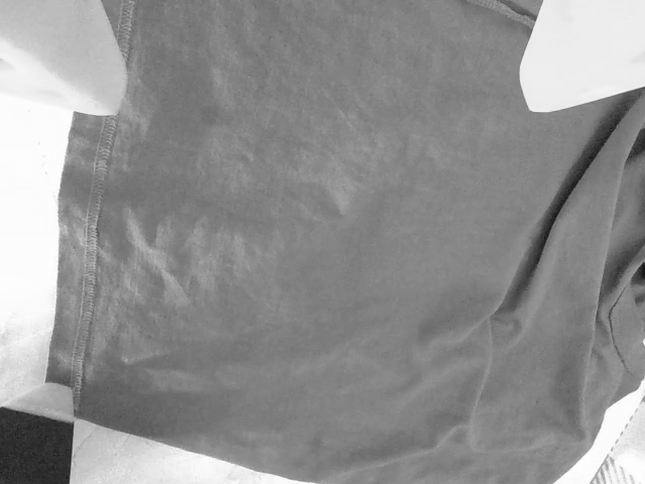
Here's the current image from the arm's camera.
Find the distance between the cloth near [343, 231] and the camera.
About 28.3 centimeters.

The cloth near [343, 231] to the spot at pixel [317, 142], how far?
About 6.5 centimeters.

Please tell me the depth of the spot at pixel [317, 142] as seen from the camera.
About 25.7 centimeters.

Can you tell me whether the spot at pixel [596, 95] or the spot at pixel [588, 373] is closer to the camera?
The spot at pixel [596, 95].

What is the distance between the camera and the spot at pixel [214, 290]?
About 27.0 centimeters.

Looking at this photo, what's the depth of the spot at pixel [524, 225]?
About 33.1 centimeters.

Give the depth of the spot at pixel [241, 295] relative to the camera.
About 27.7 centimeters.

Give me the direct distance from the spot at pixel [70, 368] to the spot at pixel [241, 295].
About 12.0 centimeters.

